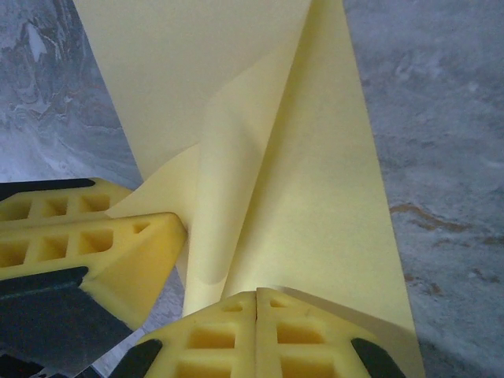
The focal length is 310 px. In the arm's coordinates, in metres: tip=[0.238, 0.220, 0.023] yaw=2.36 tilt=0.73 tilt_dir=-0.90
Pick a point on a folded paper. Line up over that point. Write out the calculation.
Folded paper: at (315, 172)
Spot straight below the gripper: (275, 290)
Offset right in the picture ~ 0.012 m
Offset up in the picture ~ 0.043 m
Picture right, in the arm's axes = (cos(yaw), sin(yaw)) = (cos(2.36), sin(2.36)) = (-0.710, 0.704)
Picture up, in the arm's axes = (-sin(yaw), cos(yaw)) = (-0.704, -0.710)
Move = offset right * picture right + offset up * picture up = 0.012 * (-0.710, 0.704) + 0.043 * (-0.704, -0.710) = (-0.039, -0.022) m
Target = tip + move = (0.238, 0.220) + (-0.039, -0.022) = (0.199, 0.198) m
Length of the move = sqrt((-0.039)**2 + (-0.022)**2) = 0.045 m
Lined up before moving (within 0.02 m)? 0.045 >= 0.02, so no
